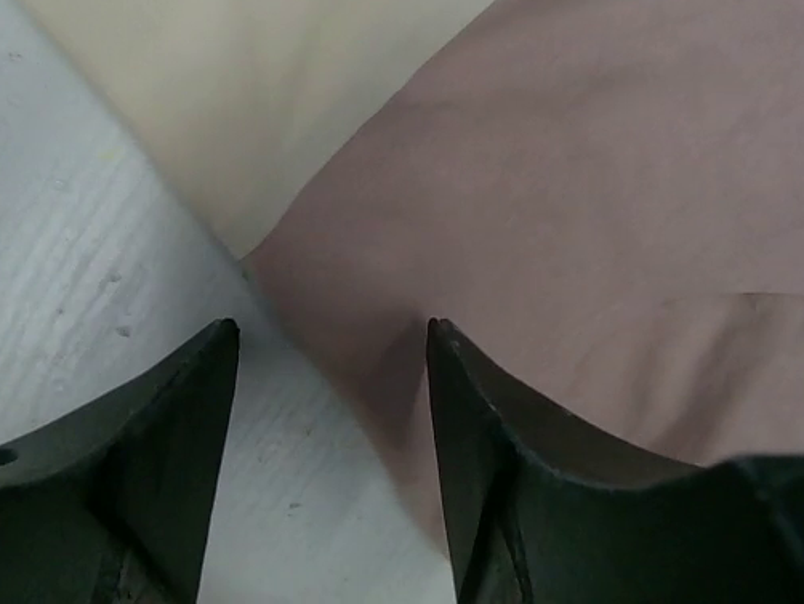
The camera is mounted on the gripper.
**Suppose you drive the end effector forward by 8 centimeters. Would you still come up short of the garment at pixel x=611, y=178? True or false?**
False

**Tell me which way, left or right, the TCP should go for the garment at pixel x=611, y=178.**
Right

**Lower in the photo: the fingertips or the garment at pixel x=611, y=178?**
The fingertips

